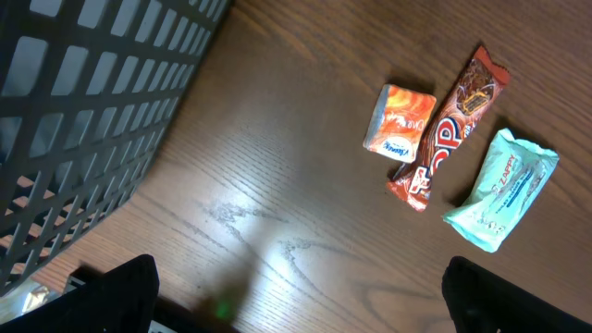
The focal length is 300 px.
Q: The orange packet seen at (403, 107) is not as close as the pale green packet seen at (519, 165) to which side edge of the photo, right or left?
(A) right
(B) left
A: A
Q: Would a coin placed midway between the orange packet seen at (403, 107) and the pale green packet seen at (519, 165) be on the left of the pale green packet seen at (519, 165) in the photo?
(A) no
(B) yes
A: B
